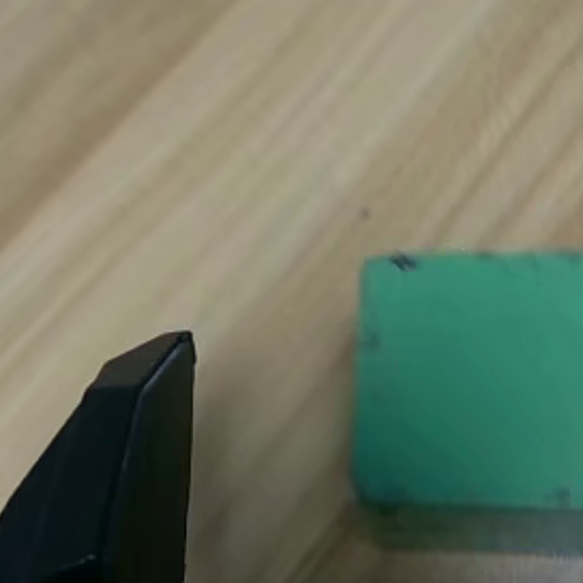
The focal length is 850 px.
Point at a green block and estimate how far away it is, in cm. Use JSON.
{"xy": [494, 434], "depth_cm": 12.3}
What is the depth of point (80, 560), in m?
0.08
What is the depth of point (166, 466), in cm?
10.6
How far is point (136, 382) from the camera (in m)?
0.10
